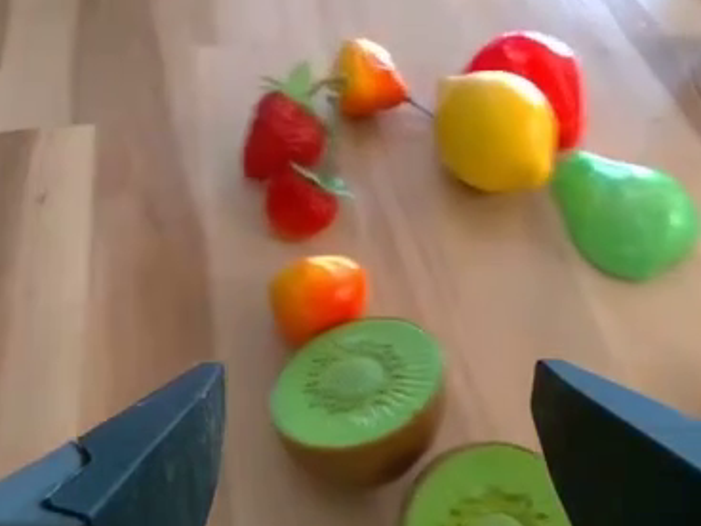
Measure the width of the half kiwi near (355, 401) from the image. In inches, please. about 1.8 inches
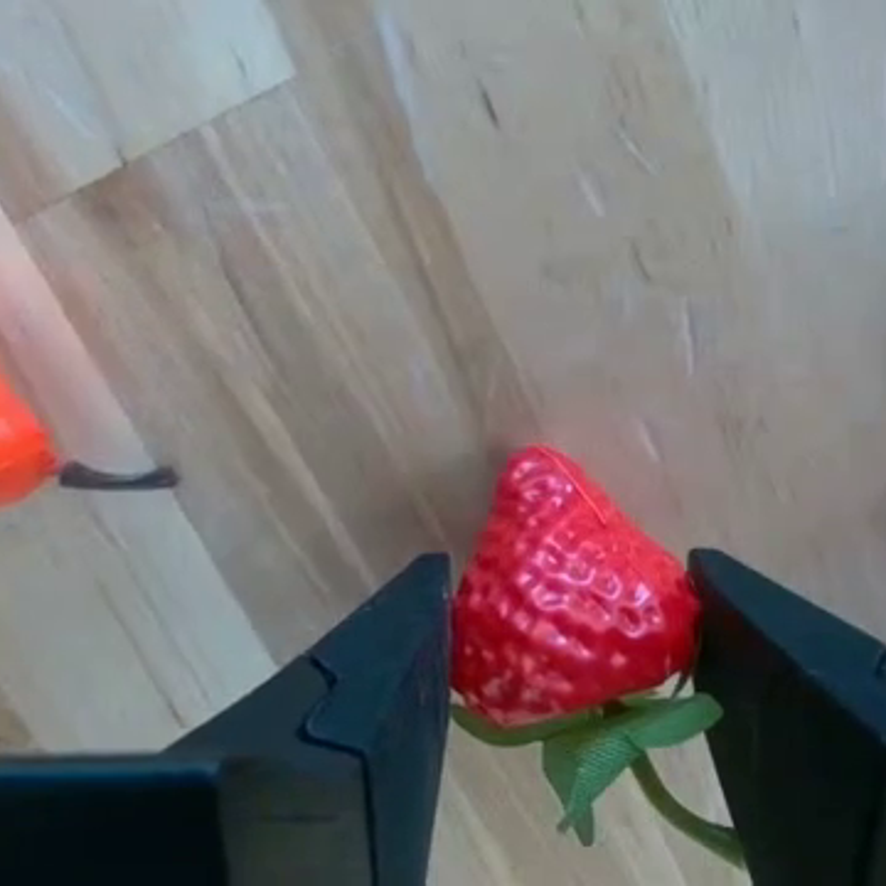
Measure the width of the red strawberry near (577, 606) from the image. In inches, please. about 1.1 inches
